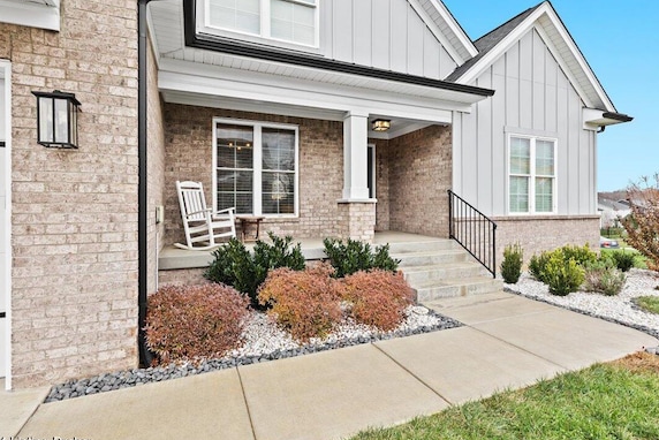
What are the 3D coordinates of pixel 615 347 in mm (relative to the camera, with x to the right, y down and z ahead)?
(3313, 1471, 3889)

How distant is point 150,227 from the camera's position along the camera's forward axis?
3.92m

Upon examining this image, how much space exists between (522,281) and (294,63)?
20.8ft

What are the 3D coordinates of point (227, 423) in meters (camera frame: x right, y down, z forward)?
(-0.76, 1.53, 2.55)

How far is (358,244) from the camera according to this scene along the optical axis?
5741 millimetres

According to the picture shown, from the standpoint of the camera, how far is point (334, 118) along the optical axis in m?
7.54

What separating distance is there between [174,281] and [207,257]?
1.89 feet

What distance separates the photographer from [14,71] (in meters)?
2.91

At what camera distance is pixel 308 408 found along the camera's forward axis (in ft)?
8.98

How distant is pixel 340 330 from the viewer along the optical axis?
4.40 metres

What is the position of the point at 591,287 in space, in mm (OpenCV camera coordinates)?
(5039, 1292, 6458)

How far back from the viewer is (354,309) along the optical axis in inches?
180

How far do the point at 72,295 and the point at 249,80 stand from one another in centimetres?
408

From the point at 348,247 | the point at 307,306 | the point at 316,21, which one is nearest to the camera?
the point at 307,306

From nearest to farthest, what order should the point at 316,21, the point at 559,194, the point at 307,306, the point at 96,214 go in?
the point at 96,214, the point at 307,306, the point at 316,21, the point at 559,194

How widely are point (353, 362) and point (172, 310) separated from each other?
1.98 meters

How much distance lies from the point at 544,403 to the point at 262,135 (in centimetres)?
665

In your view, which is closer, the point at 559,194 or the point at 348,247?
the point at 348,247

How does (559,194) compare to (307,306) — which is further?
(559,194)

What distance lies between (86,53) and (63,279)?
2.09 m

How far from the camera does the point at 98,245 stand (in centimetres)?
320

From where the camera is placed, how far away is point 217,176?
7079 mm
